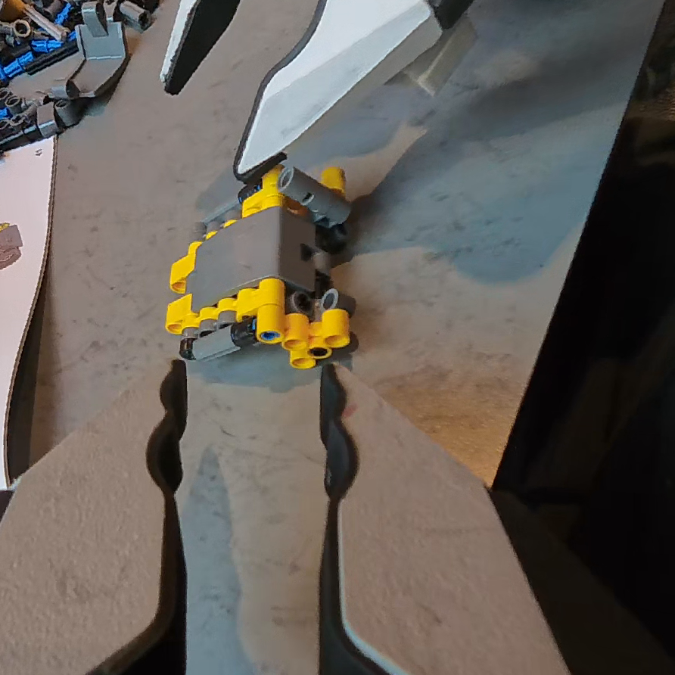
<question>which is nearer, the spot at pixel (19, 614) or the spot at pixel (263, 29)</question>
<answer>spot at pixel (19, 614)</answer>
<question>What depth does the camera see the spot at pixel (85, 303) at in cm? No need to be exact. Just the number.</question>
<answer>21</answer>
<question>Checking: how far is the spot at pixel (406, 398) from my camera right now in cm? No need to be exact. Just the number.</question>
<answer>18</answer>
